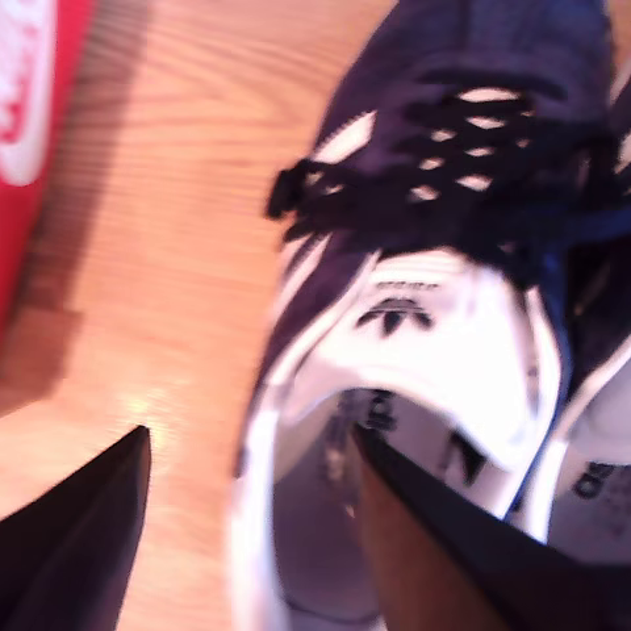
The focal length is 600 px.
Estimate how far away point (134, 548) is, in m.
0.12
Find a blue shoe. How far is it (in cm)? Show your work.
Pixel: (420, 331)
Edges: (277, 296), (565, 332)
Span in the image = √((565 − 277)² + (332 − 296)²) = 290 px
Actual span ≈ 7.4 cm
Distance = focal length × actual span / span in the image = 600 × 7.4 / 290 = 15.3 cm
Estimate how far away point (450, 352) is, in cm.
14.1
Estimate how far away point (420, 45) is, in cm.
18.5
